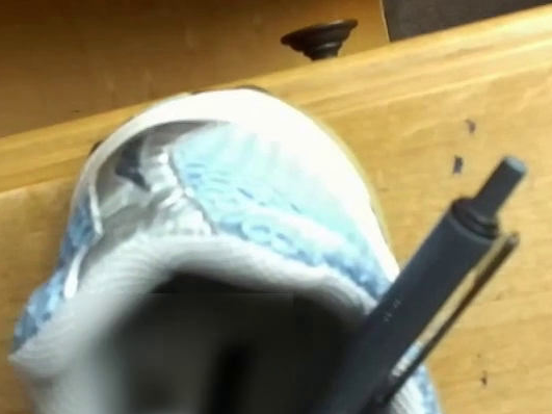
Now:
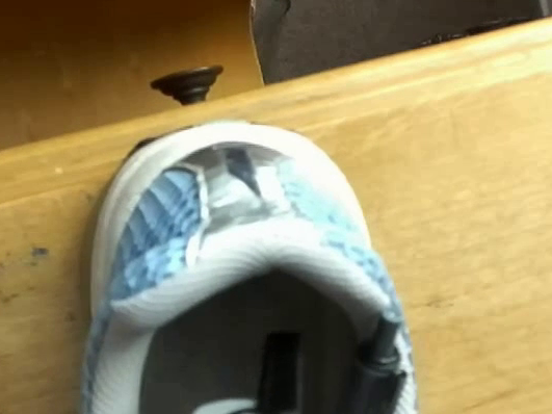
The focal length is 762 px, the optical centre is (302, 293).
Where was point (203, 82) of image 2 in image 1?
[335, 37]
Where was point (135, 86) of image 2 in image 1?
[257, 44]
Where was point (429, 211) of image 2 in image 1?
out of view
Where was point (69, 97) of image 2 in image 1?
[191, 56]
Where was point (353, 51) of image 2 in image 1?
[480, 10]
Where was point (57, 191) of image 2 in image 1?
hidden
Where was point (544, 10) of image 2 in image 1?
out of view
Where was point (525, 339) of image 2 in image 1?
out of view
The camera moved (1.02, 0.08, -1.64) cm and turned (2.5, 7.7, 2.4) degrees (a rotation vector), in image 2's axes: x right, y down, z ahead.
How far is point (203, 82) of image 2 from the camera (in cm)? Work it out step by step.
Same point in image 1: (335, 37)
Lens distortion: small
With the camera's turn undone = (335, 37) rotated by (-2.5, -7.7, -2.4) degrees = (223, 74)
Disparity in x = 223 - 203 = 20 px
Pixels from centre = 223 - 302 = -79 px
Depth = (focal length * move right - pixels from centre * move ahead) / disparity = (762 * 1.02 - (-79) * (-1.64)) / 20 = (777.24 - 129.56) / 20 = 647.68 / 20 = 32.4 cm
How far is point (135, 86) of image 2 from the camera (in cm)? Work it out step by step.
Same point in image 1: (257, 44)
Lens distortion: small
With the camera's turn undone = (257, 44) rotated by (-2.5, -7.7, -2.4) degrees = (144, 80)
Disparity in x = 144 - 135 = 9 px, too small to triangulate
Depth by eye ≈ 56.5 cm
